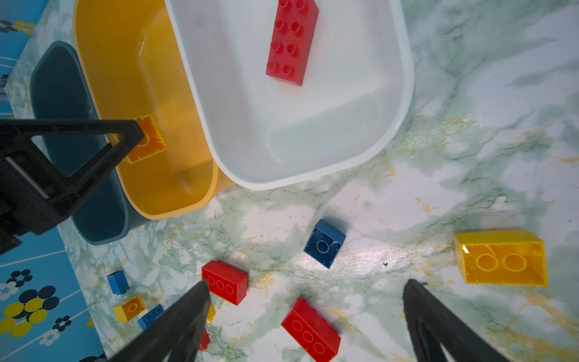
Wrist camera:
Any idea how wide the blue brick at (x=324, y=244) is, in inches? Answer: approximately 1.2 in
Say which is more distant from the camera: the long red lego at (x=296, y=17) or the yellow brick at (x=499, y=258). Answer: the long red lego
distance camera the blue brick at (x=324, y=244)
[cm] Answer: approximately 20.6 cm
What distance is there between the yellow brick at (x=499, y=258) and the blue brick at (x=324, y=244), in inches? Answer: approximately 5.4 in
